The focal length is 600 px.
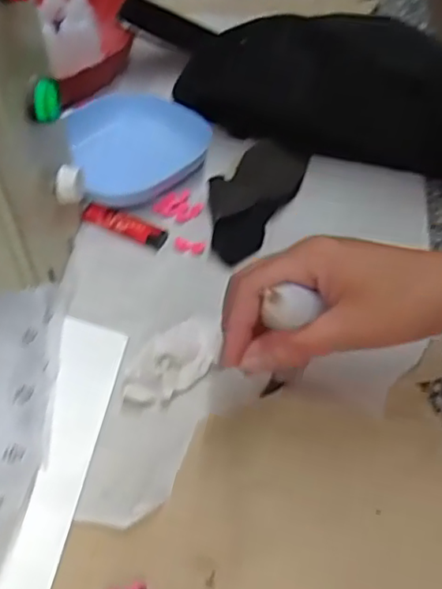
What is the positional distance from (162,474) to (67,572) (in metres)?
0.07

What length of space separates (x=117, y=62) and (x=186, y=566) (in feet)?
1.54

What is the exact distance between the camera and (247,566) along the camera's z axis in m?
0.33

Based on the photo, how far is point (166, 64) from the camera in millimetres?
623

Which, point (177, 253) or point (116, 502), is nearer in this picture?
point (116, 502)

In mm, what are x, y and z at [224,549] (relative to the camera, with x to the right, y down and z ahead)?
(0, 138, 330)

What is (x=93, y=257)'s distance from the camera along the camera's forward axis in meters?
0.46

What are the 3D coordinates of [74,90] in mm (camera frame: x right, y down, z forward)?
(-150, -208, 586)

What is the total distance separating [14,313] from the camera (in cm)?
39.8

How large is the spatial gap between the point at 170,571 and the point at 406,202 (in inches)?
13.08

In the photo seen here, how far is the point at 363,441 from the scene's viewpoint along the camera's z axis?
374 millimetres

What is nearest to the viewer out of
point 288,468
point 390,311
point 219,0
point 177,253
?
point 390,311

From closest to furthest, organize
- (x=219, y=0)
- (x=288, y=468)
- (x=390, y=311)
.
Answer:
1. (x=390, y=311)
2. (x=288, y=468)
3. (x=219, y=0)

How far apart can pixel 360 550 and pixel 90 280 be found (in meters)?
0.25

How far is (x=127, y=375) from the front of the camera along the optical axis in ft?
1.27

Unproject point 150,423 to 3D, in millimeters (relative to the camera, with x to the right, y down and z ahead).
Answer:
(-46, 81, 374)

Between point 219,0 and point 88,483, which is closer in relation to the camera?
point 88,483

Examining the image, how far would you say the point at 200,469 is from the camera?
0.35m

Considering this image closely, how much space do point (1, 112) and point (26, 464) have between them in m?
0.21

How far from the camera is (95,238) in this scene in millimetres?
477

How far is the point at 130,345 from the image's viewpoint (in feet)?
1.35

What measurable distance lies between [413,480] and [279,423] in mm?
78

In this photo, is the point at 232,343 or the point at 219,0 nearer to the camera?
the point at 232,343
